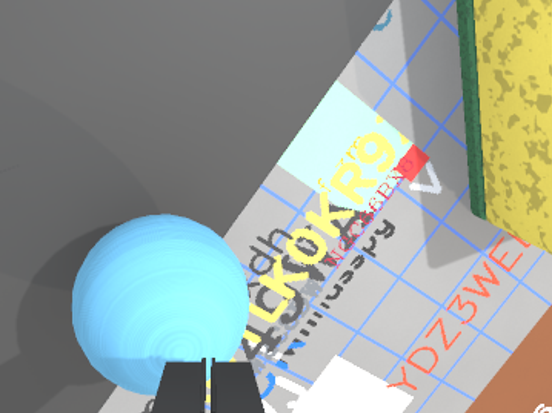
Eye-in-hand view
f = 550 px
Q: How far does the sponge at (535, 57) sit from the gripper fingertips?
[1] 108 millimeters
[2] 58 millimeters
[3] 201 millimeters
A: 1
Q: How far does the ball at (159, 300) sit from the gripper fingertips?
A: 19 millimeters
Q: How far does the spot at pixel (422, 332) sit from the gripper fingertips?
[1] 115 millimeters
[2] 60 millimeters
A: 1
